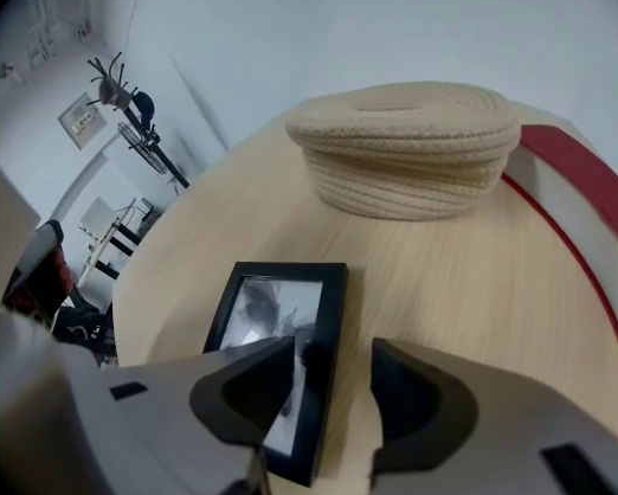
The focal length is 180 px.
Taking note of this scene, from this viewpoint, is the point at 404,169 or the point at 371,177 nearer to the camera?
the point at 404,169

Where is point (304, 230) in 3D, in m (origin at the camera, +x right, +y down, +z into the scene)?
(-0.005, -0.018, 0.192)

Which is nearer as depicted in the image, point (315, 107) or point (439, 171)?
point (439, 171)

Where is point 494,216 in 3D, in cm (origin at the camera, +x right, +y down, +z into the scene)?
(17.1, -3.1, 11.4)

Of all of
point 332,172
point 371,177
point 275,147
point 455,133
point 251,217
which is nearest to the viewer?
point 455,133

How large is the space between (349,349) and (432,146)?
5.49 inches

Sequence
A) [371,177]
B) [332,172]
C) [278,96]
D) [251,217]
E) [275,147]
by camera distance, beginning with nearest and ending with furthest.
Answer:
1. [371,177]
2. [332,172]
3. [251,217]
4. [275,147]
5. [278,96]

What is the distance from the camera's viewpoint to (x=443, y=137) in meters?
0.073

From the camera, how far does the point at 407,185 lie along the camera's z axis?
12.2 centimetres

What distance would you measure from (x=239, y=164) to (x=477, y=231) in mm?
473

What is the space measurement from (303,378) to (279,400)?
0.101 ft

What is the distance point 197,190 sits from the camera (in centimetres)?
43.0

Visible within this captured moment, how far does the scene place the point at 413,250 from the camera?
13.2 cm

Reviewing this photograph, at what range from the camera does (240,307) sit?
153mm

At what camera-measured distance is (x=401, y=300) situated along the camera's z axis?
11.5 cm

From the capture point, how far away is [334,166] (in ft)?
0.483

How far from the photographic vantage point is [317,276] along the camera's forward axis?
13.9 cm

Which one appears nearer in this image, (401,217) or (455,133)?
(455,133)

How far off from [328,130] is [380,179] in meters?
0.055

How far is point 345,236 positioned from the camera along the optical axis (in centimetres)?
16.7

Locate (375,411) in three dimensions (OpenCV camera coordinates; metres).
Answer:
(0.039, 0.102, 0.082)

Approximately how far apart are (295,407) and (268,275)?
106mm

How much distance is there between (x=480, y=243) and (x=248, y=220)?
0.872 ft
